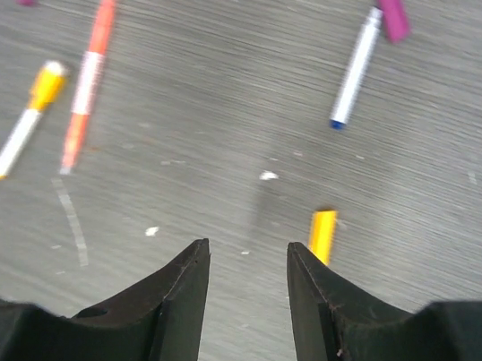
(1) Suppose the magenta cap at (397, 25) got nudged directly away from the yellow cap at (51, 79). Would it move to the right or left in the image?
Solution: right
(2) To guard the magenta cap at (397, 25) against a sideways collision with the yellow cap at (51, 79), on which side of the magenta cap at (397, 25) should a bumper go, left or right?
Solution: left
